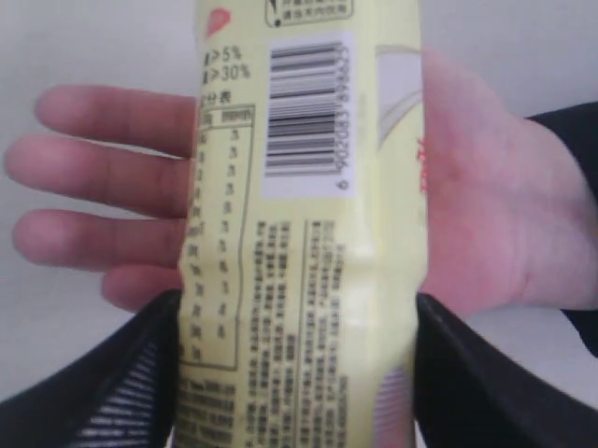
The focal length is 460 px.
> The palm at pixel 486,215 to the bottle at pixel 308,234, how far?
around 3.1 inches
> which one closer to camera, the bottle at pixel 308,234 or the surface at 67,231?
the bottle at pixel 308,234
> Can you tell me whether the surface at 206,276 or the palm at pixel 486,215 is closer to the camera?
the surface at 206,276
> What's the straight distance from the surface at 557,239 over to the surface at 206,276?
around 4.7 inches
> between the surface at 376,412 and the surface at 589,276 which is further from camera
the surface at 589,276
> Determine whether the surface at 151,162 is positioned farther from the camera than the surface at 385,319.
yep
